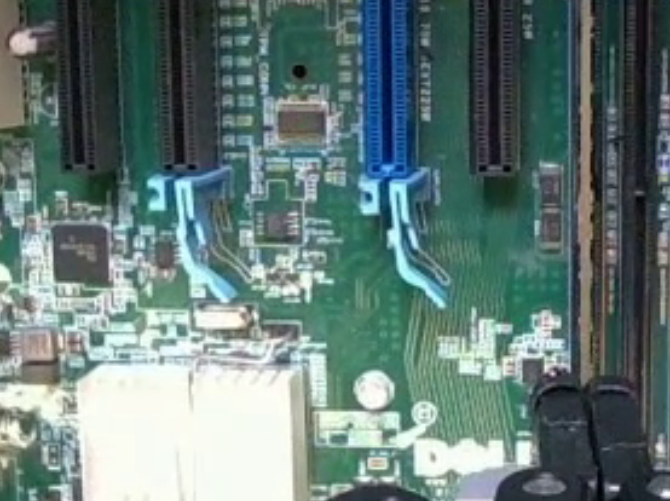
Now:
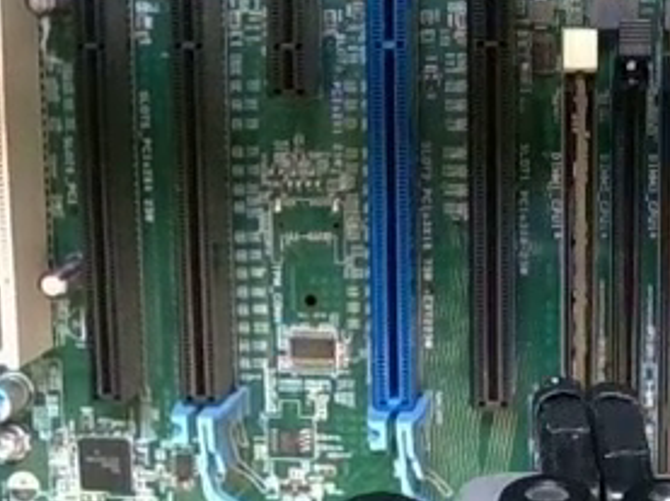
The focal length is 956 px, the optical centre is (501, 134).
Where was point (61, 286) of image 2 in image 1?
[31, 45]
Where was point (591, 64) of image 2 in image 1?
out of view
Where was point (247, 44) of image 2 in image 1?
out of view
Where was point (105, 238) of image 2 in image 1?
out of view
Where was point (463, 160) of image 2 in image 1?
out of view
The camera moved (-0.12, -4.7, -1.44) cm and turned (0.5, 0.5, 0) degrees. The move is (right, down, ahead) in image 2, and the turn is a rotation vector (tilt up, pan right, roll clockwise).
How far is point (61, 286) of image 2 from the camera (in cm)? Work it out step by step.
Same point in image 1: (31, 45)
Lens distortion: small
With the camera's turn undone = (31, 45) rotated by (-0.5, -0.5, 0) degrees = (21, 53)
Shift in y = 53 - 286 = -233 px
Pixels from centre = 53 - 134 = -81 px
Depth = (focal length * move down - pixels from centre * move ahead) / shift = (956 * (-4.7) - (-81) * (-1.44)) / (-233) = (-4493.2 - 116.64) / (-233) = -4609.84 / (-233) = 19.8 cm
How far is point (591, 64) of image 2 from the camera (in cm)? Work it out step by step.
Same point in image 1: out of view, so can't triangulate
Estimated depth ~ 18.0 cm
